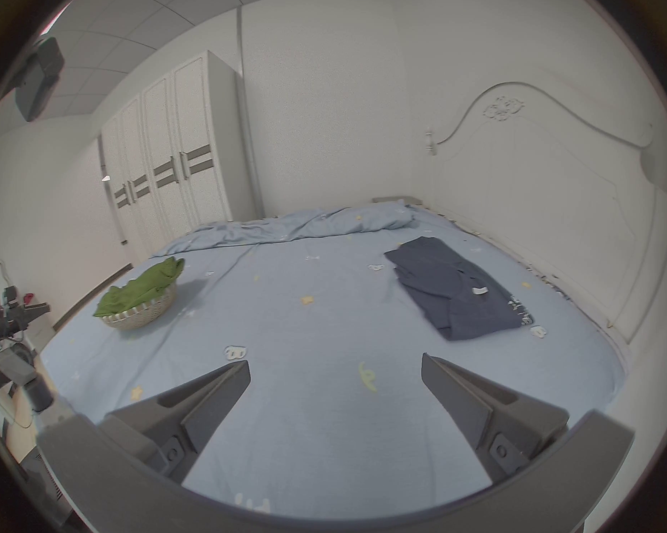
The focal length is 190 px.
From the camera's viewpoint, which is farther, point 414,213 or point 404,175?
point 404,175

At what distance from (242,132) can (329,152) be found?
873mm

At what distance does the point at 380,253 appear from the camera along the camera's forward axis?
2.078ft

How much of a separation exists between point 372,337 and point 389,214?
71.8 centimetres

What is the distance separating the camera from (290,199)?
1798 mm

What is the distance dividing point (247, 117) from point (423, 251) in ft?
6.42

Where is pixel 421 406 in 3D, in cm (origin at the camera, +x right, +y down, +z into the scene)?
(12.0, 18.7, 19.9)

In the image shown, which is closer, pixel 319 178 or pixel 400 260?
pixel 400 260

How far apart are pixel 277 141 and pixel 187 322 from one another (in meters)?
1.77

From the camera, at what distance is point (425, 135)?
1.08 metres

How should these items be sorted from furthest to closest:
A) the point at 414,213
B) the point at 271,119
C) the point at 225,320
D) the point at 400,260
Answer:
1. the point at 271,119
2. the point at 414,213
3. the point at 400,260
4. the point at 225,320

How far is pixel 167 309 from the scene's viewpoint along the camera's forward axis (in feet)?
1.41

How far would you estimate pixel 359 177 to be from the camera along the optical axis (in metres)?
1.68

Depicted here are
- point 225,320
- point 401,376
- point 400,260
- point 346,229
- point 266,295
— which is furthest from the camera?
point 346,229

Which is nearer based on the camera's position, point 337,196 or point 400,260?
point 400,260

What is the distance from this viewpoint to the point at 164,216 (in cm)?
133.4

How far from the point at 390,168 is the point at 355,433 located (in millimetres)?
1921

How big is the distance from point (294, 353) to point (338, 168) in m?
1.73

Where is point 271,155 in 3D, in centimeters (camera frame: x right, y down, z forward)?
(-59.5, -107.7, 159.0)

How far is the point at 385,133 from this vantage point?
4.861 feet

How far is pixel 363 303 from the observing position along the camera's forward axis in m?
0.41

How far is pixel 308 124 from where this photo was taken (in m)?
1.46

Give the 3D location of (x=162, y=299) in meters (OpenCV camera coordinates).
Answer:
(-0.468, 0.088, 0.389)
